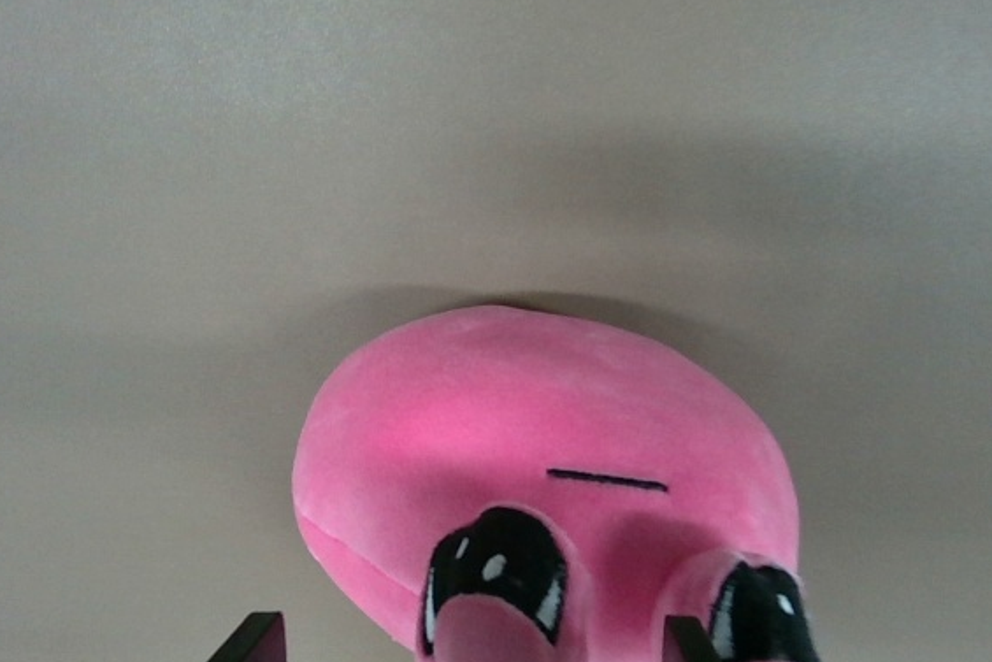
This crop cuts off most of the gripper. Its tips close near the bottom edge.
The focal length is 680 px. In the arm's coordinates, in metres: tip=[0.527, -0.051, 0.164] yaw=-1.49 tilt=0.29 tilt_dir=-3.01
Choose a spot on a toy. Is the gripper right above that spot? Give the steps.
Toy: at (529, 485)
Spot straight below the gripper: (473, 658)
Gap right in the image ≈ 0.015 m
Gap up in the image ≈ 0.025 m
Image right, in the arm's axes = (cos(yaw), sin(yaw)) = (cos(-1.49), sin(-1.49)) = (0.081, -0.997)
Image up, in the arm's axes = (-sin(yaw), cos(yaw)) = (0.997, 0.081)
Move = gap right × image right + gap up × image up = 0.015 × (0.081, -0.997) + 0.025 × (0.997, 0.081) = (0.026, -0.013) m
New position = tip + move = (0.527, -0.051) + (0.026, -0.013) = (0.553, -0.064) m
Distance to move = √(0.026² + (-0.013)²) = 0.029 m
Lined up (within 0.02 m)? 0.029 ≥ 0.02, so no
